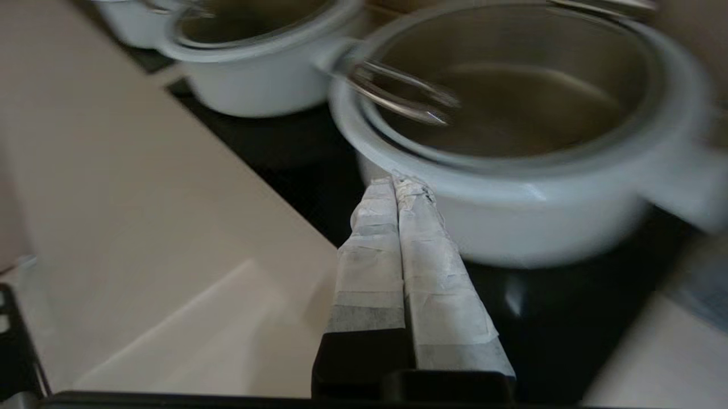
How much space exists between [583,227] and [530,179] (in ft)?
0.254

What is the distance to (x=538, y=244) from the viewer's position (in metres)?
0.315

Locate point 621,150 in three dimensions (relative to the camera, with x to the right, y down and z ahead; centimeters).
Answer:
(19.2, -4.3, 27.3)

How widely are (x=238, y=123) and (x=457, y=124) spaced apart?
34.3 cm

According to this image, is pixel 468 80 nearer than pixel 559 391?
No

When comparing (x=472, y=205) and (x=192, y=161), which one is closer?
(x=472, y=205)

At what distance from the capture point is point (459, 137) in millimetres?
446

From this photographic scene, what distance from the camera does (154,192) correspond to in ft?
1.650

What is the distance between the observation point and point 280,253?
392 mm

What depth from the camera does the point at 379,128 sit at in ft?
1.108

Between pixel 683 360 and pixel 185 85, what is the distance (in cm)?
80.7

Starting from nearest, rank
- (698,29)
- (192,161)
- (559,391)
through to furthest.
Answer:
(559,391)
(698,29)
(192,161)

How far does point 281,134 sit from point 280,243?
0.203 metres

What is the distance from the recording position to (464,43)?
1.575 ft

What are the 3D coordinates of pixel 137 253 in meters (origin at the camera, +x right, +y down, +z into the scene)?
(-0.276, 0.056, 0.433)

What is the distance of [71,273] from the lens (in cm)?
43.2

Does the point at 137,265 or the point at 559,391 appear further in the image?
the point at 137,265

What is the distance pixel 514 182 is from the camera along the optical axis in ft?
0.892

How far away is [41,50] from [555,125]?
1.221 m

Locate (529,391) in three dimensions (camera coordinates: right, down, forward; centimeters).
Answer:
(12.2, 13.9, 27.2)

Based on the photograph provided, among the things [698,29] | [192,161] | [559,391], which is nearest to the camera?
[559,391]

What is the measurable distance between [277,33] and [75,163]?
0.405m

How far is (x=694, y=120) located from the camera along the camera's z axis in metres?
0.286
